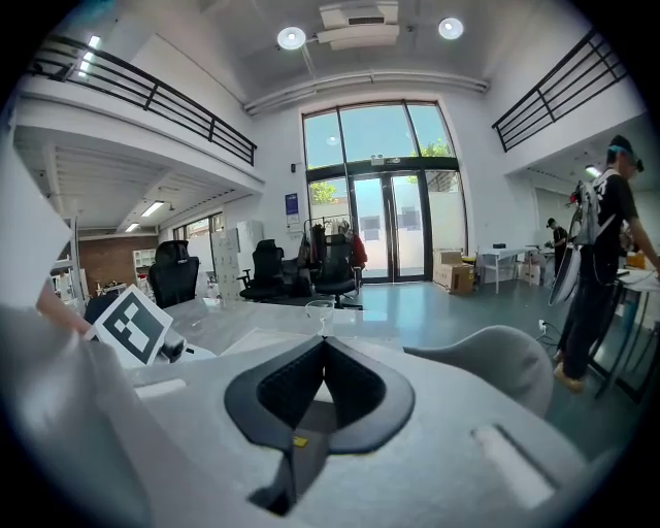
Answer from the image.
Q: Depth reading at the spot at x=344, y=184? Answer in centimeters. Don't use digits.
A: Three hundred thirteen centimetres
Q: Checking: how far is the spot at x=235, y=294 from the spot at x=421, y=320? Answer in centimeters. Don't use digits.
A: Three hundred sixty-nine centimetres
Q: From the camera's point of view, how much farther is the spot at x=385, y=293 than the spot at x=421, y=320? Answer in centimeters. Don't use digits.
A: One hundred centimetres
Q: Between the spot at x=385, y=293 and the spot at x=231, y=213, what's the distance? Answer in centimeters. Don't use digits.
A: Four hundred nine centimetres
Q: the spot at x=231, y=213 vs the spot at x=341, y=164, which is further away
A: The spot at x=231, y=213
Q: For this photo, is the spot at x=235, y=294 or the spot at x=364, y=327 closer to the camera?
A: The spot at x=364, y=327
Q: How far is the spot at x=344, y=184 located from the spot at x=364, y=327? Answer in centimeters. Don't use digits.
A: Three hundred twenty-seven centimetres
